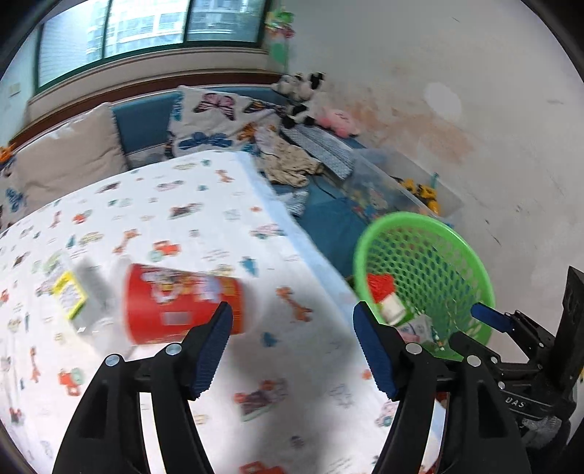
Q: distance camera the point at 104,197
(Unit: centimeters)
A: 31.1 centimeters
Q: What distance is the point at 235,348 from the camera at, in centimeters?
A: 20.7 centimeters
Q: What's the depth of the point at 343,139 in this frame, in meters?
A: 1.022 meters
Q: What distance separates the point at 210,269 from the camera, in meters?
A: 0.263 meters
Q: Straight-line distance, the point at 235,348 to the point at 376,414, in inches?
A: 6.5 inches
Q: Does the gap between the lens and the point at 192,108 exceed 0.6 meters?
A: yes
